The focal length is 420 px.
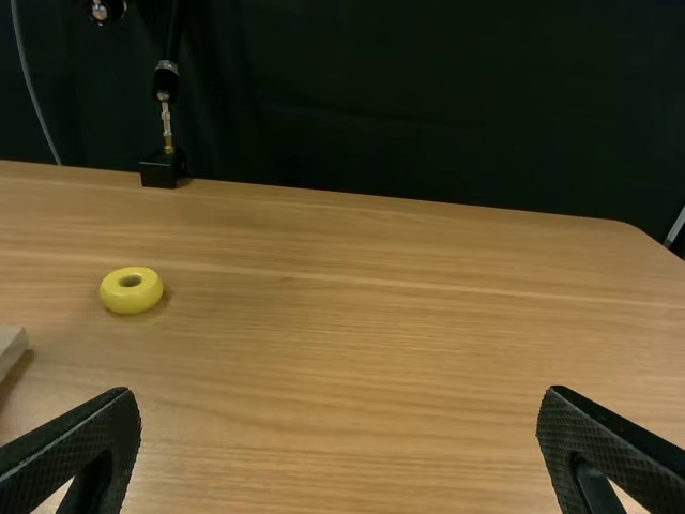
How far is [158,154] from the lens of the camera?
0.591 m

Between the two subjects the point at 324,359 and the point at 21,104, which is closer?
the point at 324,359

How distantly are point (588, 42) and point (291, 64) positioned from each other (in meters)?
0.440

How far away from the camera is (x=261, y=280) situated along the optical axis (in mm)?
406

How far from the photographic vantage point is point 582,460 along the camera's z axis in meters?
0.079

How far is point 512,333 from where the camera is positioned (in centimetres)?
37.4

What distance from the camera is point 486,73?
0.630m

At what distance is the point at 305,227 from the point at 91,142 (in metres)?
0.445

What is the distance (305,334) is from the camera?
34.6 cm

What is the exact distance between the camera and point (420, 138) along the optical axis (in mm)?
683

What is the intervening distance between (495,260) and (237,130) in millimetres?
455

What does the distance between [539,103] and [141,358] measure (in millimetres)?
661

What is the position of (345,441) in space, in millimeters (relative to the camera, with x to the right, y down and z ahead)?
(6, 116, 262)

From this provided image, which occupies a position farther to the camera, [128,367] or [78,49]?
[78,49]

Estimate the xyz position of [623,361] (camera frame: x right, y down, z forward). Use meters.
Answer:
(0.249, 0.089, 0.356)

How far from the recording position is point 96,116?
0.670m

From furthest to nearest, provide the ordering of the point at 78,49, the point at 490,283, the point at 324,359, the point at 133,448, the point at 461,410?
the point at 78,49
the point at 490,283
the point at 324,359
the point at 461,410
the point at 133,448

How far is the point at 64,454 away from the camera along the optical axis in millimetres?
71

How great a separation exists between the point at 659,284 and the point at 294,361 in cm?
44.4

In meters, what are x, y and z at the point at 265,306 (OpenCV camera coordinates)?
(-0.062, 0.043, 0.372)

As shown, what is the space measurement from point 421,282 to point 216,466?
0.267 meters

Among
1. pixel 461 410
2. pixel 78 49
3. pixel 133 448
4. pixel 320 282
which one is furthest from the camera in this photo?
pixel 78 49
